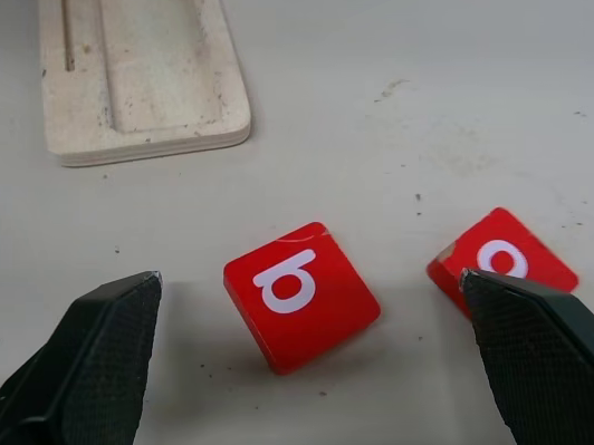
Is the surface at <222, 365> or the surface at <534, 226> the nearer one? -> surface at <222, 365>
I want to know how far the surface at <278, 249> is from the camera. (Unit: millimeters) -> 111
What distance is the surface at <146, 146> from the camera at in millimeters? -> 123
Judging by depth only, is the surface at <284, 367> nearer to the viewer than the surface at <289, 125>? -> yes
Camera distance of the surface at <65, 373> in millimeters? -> 59
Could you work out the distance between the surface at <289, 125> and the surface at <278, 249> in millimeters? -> 48
